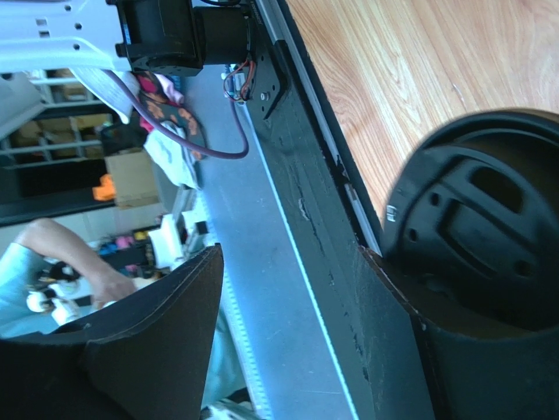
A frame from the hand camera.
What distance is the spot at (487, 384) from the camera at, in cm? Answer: 5.3 cm.
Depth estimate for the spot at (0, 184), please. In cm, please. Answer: 397.1 cm.
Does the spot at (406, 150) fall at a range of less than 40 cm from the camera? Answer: Yep.
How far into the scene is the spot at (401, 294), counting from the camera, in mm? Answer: 90 mm.
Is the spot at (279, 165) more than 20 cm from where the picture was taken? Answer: Yep.
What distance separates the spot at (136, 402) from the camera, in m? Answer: 0.069 m.
